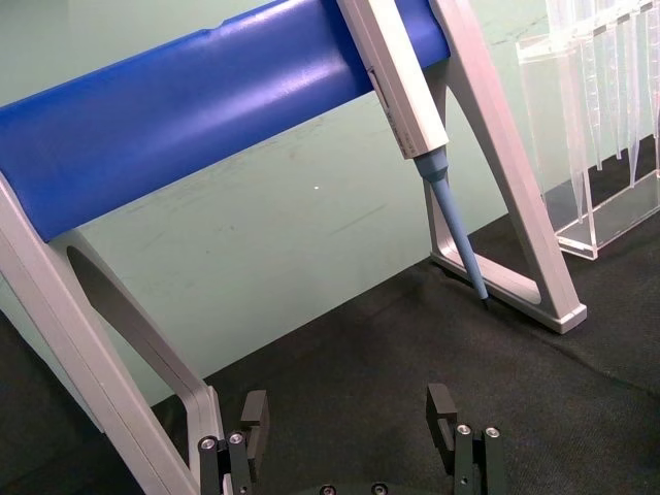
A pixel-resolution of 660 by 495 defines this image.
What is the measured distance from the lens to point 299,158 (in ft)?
2.20

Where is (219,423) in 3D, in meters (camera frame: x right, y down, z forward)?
(-0.094, 0.151, 0.336)

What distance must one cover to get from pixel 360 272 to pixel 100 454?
50.3 cm

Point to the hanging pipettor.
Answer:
(397, 77)

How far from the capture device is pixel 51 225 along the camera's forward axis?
0.677 feet

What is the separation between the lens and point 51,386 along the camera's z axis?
60.8cm

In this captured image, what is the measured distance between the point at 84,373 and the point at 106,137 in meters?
0.12

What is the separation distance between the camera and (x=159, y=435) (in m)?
0.22

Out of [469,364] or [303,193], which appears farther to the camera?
[303,193]

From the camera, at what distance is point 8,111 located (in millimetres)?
202

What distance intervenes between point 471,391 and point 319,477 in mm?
117

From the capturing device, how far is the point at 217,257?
666 mm

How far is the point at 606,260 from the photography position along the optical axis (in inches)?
12.92

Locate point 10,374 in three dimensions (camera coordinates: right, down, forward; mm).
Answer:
(-438, 182, 550)

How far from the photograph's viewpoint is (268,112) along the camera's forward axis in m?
0.23

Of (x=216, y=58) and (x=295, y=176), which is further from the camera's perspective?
(x=295, y=176)

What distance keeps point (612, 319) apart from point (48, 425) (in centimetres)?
70.4
